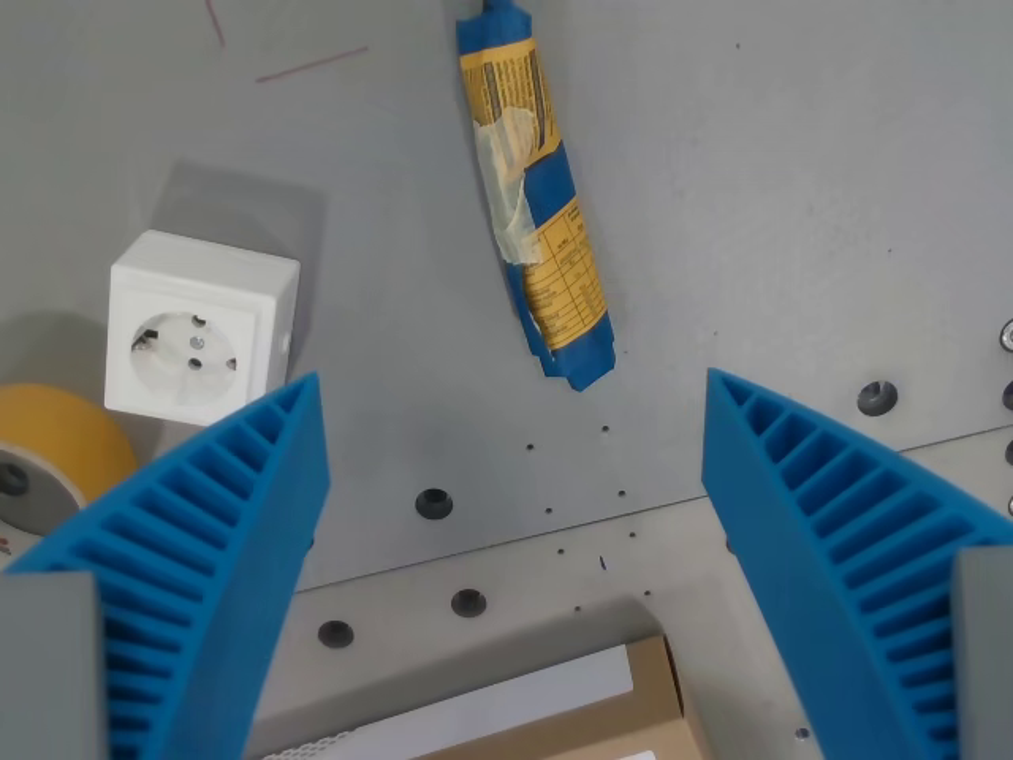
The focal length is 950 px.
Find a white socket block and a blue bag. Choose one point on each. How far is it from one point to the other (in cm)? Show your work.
White socket block: at (198, 325), depth: about 38.2 cm
Blue bag: at (538, 206), depth: about 37.0 cm
Offset across the image: about 14.2 cm
Depth offset = 38.2 - 37.0 = 1.2 cm
Total distance = sqrt(offset across the image^2 + depth offset^2) = sqrt(14.2^2 + 1.2^2) = 14.3 cm
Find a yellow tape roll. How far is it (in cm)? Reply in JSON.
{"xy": [48, 459], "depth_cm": 39.2}
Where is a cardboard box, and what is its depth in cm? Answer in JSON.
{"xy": [538, 713], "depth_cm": 47.4}
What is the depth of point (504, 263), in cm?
40.9
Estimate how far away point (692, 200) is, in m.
0.399
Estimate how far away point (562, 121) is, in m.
0.384
